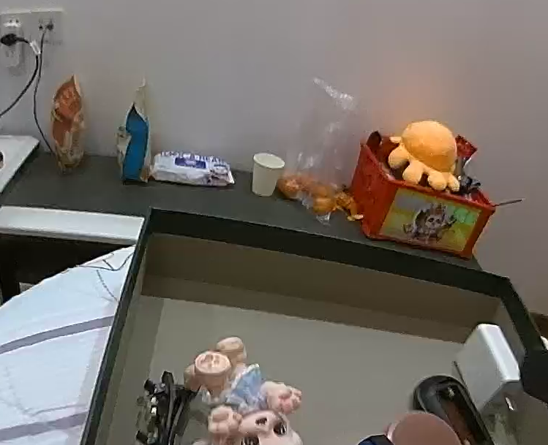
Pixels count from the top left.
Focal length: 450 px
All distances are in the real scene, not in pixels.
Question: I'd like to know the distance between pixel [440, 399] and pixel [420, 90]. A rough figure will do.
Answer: About 101 cm

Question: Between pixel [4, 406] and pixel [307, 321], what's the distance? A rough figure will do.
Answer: About 20 cm

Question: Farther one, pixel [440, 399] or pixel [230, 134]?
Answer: Pixel [230, 134]

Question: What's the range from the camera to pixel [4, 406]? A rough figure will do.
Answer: About 19 cm

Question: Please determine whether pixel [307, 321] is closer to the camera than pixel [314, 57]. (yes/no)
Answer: Yes

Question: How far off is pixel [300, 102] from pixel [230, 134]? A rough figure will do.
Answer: About 19 cm

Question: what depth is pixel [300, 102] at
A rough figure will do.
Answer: About 111 cm

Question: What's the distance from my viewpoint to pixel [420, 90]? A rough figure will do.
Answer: About 111 cm

